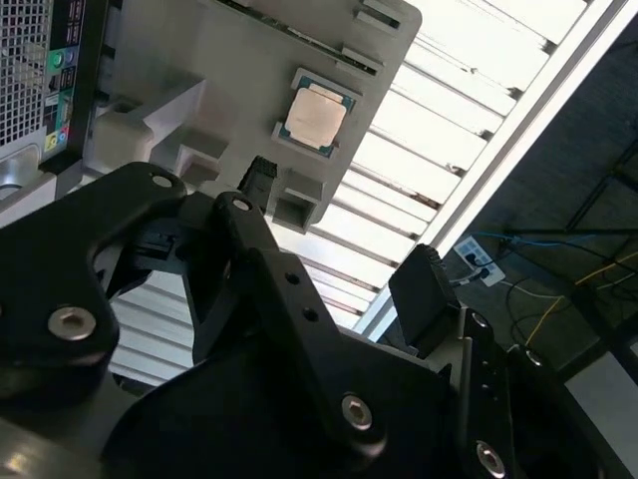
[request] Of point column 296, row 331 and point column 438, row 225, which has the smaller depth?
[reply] point column 296, row 331
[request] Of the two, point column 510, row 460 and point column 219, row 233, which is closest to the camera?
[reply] point column 510, row 460
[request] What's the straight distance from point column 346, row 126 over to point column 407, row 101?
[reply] approx. 56 millimeters
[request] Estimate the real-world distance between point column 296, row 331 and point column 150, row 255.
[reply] approx. 48 millimeters
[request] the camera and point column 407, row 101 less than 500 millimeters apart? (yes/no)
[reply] yes
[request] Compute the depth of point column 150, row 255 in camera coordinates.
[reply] approx. 99 millimeters
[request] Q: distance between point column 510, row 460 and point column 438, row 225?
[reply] approx. 345 millimeters
